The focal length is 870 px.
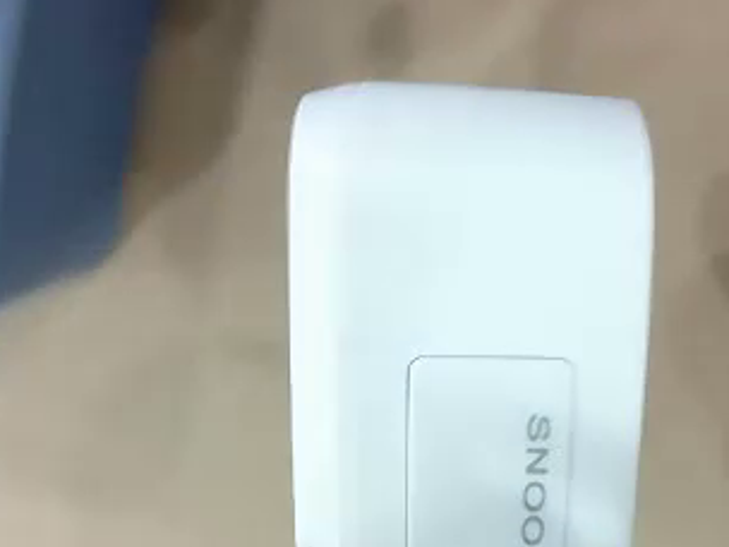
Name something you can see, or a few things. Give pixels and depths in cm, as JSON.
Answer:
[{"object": "clock", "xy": [468, 509], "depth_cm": 10.6}]

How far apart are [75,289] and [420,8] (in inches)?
6.01

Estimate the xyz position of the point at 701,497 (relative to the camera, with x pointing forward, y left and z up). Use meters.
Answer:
(0.267, -0.112, -0.073)

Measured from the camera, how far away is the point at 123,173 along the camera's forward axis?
0.915ft

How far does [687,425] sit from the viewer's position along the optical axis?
10.44 inches

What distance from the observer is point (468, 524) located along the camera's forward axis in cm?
10.6

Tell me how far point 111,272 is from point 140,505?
3.40 inches

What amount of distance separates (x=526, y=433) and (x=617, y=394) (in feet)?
0.04

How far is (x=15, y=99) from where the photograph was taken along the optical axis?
19.6 centimetres

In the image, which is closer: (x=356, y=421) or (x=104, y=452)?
(x=356, y=421)

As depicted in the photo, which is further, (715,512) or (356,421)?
(715,512)

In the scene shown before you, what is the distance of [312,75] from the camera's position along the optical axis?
0.897 feet

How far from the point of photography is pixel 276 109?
0.909 feet

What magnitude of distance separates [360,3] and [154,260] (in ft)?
0.36

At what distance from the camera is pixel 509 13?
0.849 feet

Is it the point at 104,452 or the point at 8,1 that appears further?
the point at 104,452

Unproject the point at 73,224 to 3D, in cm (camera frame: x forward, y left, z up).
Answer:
(24.6, 8.5, 1.6)

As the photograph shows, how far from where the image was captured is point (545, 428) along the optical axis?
0.341 feet
